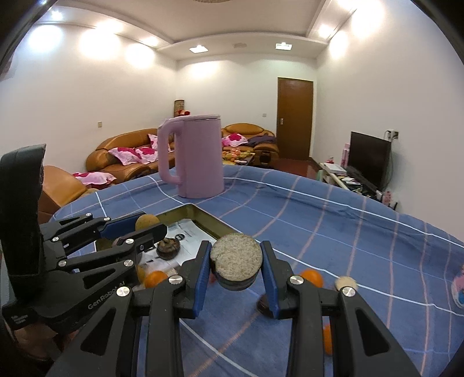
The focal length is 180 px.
> how far away is the tray from the camera in this shot
[centimeters]
31.4 cm.
> In this picture, how far from the camera is the dark halved fruit seen at (236, 262)? [centimeters]
10.3 cm.
> width of the dark halved fruit seen at (236, 262)? [centimeters]
3.2 cm.
> Calculate the distance from the pale fruit seen at (344, 283) to the tray seen at (209, 222). [centimeters]
24.1 cm.
